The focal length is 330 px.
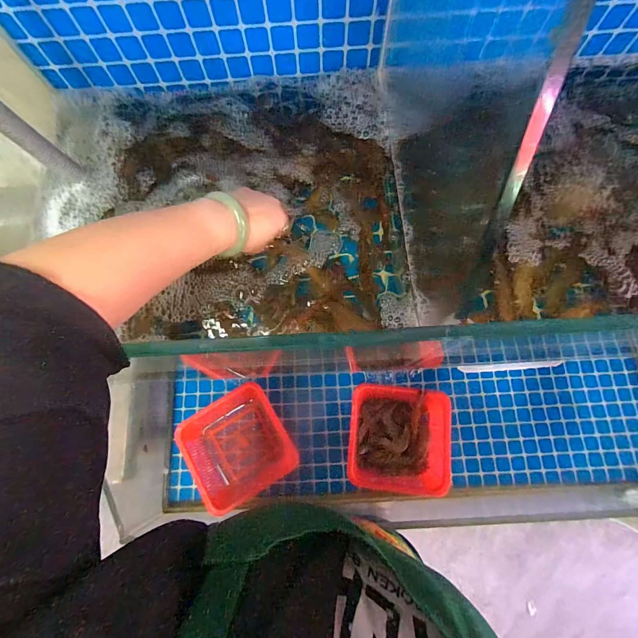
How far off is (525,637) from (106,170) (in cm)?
179.9

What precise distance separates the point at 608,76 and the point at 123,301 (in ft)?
2.349

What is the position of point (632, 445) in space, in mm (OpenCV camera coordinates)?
(662, 267, 687)

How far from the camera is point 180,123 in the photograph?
444 mm

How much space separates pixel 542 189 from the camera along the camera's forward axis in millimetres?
404

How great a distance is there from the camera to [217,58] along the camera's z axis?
426 mm

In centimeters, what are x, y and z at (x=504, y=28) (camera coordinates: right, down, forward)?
(26.3, -41.1, 46.1)

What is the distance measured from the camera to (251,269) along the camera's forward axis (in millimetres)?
386

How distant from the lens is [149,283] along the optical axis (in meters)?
0.277

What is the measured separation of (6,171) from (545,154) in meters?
0.997

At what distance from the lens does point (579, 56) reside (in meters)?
0.445

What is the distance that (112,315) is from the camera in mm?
247

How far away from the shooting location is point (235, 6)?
370 millimetres

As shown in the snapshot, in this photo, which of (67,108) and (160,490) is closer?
(67,108)

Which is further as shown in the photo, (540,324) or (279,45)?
(540,324)

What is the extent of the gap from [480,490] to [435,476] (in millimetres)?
136

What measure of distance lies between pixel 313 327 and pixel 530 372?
0.602m

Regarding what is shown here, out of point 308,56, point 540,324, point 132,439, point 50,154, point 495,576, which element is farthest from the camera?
point 495,576

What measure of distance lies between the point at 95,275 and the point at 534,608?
1.739 meters

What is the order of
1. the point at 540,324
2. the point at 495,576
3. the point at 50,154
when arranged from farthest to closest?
1. the point at 495,576
2. the point at 540,324
3. the point at 50,154

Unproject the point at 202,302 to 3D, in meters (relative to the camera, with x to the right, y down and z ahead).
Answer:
(-0.134, -0.019, 0.372)

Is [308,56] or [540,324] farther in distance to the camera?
[540,324]

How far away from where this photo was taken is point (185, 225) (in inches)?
11.84
